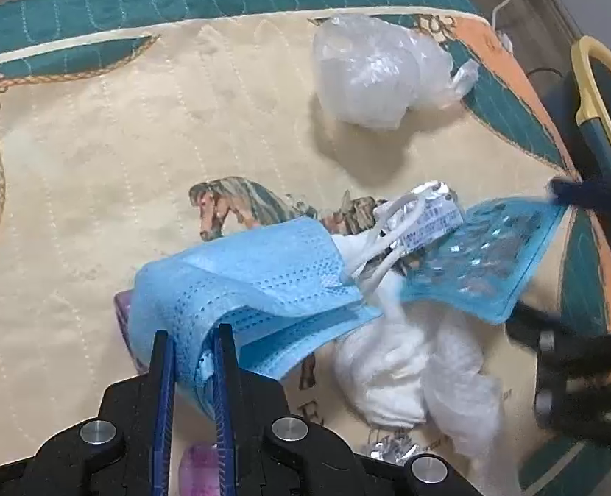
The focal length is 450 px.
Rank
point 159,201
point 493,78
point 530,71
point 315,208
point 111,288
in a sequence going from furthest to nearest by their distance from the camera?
point 530,71 → point 493,78 → point 315,208 → point 159,201 → point 111,288

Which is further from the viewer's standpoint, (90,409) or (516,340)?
(516,340)

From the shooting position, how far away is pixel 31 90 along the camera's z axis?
18.9cm

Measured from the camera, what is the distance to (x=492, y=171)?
287mm

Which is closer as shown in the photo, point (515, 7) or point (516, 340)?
point (516, 340)

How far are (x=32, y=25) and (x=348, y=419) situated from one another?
0.865 ft

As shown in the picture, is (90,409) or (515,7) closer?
(90,409)

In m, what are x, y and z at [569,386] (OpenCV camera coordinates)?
(0.109, 0.054, 0.154)

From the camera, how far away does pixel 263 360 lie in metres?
0.127

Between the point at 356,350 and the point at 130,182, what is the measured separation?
13.0 centimetres

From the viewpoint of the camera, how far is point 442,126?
284 mm

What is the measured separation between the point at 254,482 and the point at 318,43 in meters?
0.215

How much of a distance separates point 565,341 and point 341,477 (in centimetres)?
14.5

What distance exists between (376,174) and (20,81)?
20.0 centimetres

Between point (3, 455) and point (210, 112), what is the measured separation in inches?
7.64

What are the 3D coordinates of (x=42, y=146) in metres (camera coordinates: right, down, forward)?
(-0.124, -0.049, 0.187)

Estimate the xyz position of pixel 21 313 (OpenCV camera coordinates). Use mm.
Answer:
(-118, 29, 163)

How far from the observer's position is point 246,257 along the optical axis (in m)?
0.135

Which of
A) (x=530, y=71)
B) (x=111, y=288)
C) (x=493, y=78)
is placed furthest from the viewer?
(x=530, y=71)

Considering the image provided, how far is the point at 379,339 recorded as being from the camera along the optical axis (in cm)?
21.0

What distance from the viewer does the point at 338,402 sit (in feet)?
0.664

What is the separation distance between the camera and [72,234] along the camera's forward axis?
0.183 metres

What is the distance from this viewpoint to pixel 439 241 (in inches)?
9.69
